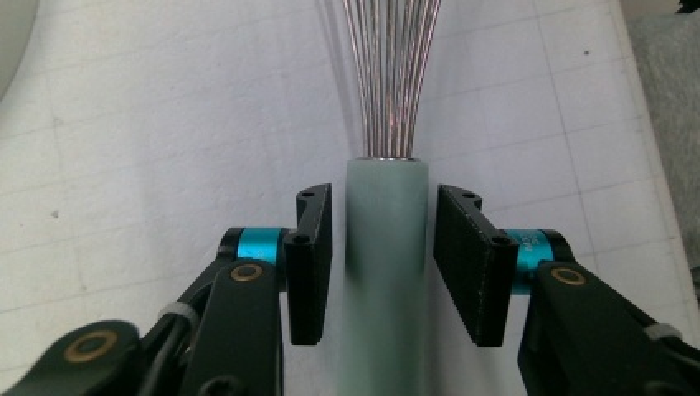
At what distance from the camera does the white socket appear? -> Not found.
Point to the pale green handle, then give the depth in mm. -> column 385, row 254, 81 mm
how far is it the point at column 585, row 213 to the point at column 61, row 80 -> 180 mm.
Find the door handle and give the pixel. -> No door handle in view.
